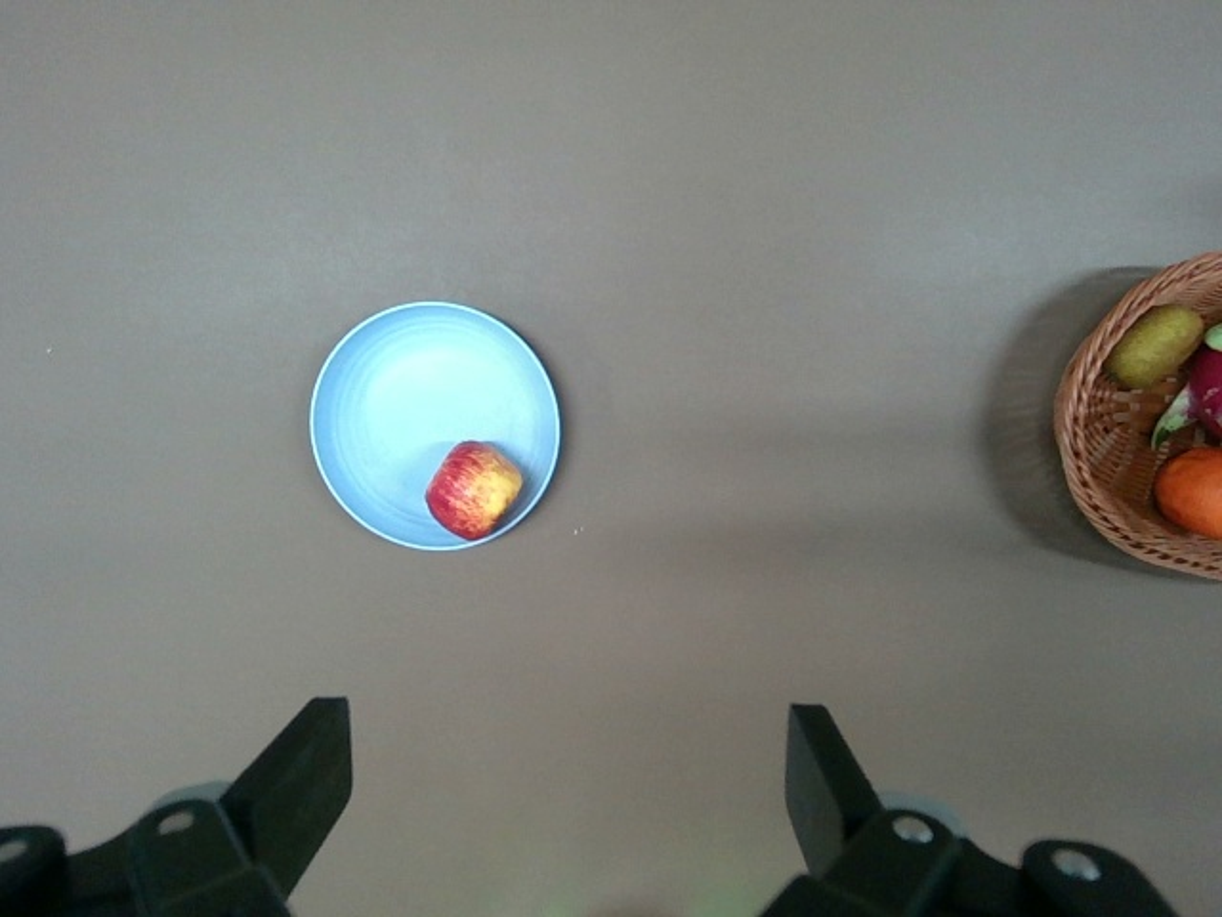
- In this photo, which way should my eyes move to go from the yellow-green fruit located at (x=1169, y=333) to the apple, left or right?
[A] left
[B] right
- A
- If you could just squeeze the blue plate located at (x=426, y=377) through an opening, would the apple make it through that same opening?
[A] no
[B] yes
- B
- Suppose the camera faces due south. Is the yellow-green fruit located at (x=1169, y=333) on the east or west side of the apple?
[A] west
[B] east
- A
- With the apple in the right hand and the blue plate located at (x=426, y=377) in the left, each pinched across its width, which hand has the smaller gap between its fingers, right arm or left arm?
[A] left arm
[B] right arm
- B
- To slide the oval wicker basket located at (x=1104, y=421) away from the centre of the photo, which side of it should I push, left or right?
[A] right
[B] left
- B
